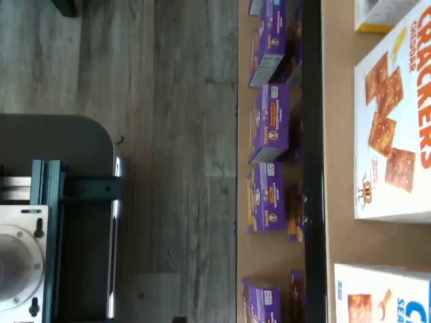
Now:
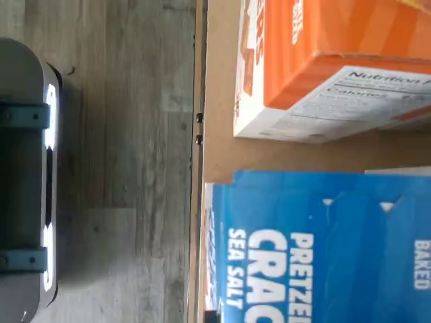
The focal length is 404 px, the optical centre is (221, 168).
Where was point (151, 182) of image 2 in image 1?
[194, 246]
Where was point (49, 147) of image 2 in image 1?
[114, 217]
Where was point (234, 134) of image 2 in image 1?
[357, 217]
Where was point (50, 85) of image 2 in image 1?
[117, 158]
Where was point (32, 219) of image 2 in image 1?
[98, 290]
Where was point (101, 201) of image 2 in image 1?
[146, 267]
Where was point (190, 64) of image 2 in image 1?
[231, 132]
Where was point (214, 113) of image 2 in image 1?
[336, 197]
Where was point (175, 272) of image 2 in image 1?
out of view
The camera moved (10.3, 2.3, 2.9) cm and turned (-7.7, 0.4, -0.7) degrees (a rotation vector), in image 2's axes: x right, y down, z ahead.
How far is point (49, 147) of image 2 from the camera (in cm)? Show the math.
Match in image 1: (114, 217)
Lens distortion: small
With the camera's turn undone = (114, 217) rotated by (7.7, -0.4, 0.7) degrees = (111, 161)
Disparity in x = 111 − 49 = 62 px
Pixels from centre = 111 − 221 = -110 px
Depth = (focal length × move right − pixels from centre × move ahead) ÷ disparity = (404 × 10.3 − (-110) × 2.9) ÷ 62 = (4161.2 − (-319)) ÷ 62 = 4480.2 ÷ 62 = 72.3 cm
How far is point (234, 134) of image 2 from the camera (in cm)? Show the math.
Match in image 1: (357, 217)
Lens distortion: small
With the camera's turn undone = (357, 217) rotated by (7.7, -0.4, 0.7) degrees = (353, 164)
Disparity in x = 353 − 234 = 119 px
Pixels from centre = 353 − 221 = 132 px
Depth = (focal length × move right − pixels from centre × move ahead) ÷ disparity = (404 × 10.3 − 132 × 2.9) ÷ 119 = (4161.2 − 382.8) ÷ 119 = 3778.4 ÷ 119 = 31.8 cm
